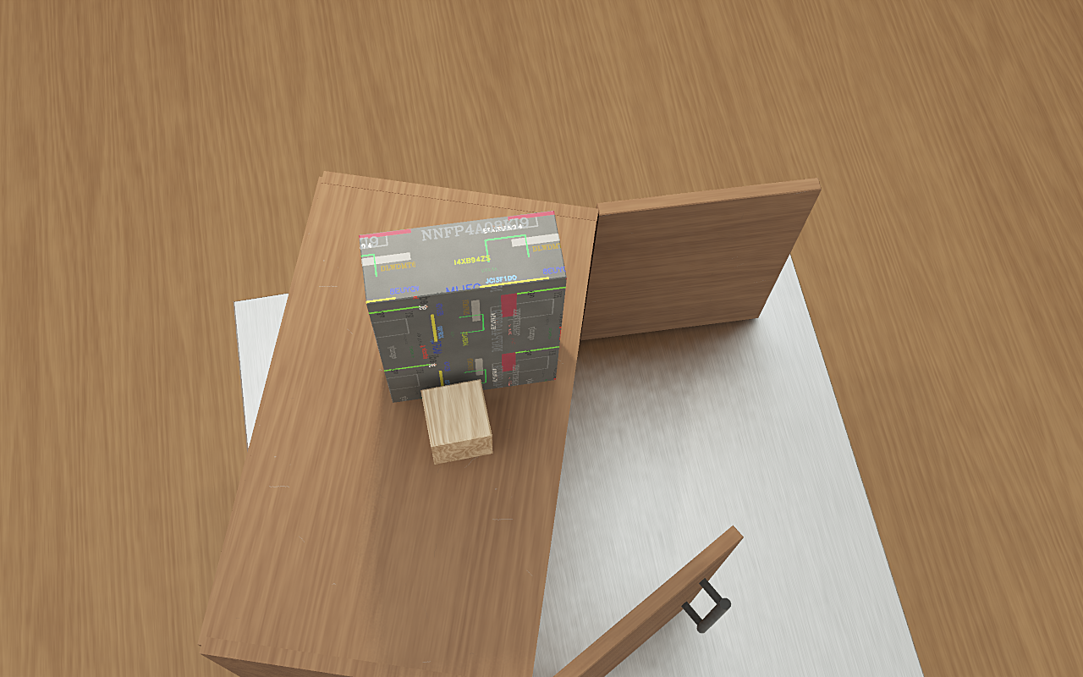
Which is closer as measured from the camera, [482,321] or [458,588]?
[482,321]

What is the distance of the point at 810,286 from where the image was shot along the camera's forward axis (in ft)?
7.52

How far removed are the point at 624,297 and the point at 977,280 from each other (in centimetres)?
130.5

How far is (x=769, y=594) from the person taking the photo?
1265 mm

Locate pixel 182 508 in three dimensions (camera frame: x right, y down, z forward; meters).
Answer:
(-0.664, 0.314, 2.071)

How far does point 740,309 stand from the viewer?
53.78 inches

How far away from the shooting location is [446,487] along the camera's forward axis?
98.3cm

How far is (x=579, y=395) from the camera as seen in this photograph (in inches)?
53.33

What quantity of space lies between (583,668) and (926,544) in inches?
53.08

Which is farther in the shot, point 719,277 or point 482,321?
point 719,277

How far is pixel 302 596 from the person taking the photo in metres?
0.94

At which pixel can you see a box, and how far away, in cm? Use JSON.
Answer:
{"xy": [466, 302], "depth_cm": 84.7}

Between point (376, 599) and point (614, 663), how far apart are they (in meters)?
0.32

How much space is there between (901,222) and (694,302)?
1.20m

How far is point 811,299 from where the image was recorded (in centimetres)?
228.1

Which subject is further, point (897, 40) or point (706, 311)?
point (897, 40)

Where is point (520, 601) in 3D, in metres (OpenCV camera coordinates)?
(-0.018, 0.222, 0.946)

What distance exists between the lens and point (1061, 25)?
8.473ft
